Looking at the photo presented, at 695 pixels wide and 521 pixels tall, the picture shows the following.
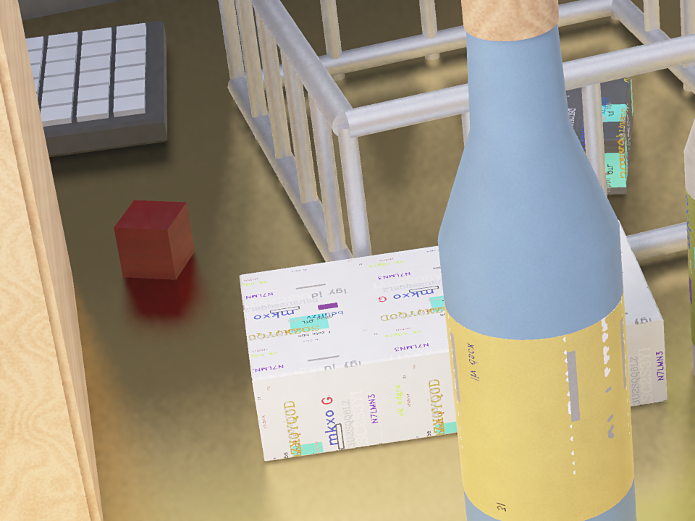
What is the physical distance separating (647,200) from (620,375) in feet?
0.975

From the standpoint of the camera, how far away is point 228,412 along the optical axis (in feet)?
3.007

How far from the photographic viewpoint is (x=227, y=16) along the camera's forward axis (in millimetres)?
1152

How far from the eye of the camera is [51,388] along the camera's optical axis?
0.797 m

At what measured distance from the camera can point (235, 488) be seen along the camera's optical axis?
869 mm

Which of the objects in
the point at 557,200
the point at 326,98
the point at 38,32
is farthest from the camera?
the point at 38,32

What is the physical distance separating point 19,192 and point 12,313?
0.155 feet

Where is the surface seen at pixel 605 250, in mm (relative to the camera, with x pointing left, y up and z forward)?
(-83, 3, 719)

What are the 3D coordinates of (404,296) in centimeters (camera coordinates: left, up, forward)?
(-2.3, -1.5, 90.5)

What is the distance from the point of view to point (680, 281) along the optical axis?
967 millimetres

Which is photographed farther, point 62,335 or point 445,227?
point 62,335

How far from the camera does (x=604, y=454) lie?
0.752m

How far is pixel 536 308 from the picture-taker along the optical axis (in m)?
0.716

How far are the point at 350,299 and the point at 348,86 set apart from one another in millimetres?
291

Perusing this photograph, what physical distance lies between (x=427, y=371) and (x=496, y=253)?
0.539ft

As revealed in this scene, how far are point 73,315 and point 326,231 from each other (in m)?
0.132

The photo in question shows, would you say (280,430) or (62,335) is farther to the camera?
(280,430)

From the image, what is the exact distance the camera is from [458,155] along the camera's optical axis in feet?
3.588

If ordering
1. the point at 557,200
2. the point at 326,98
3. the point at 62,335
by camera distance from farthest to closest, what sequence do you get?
the point at 326,98 > the point at 62,335 > the point at 557,200

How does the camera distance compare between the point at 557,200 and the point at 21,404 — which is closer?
the point at 557,200

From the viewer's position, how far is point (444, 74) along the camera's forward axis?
117.7 cm

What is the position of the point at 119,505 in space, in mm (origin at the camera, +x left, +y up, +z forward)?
(88, -95, 867)

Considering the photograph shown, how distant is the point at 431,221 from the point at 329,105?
13.4 cm
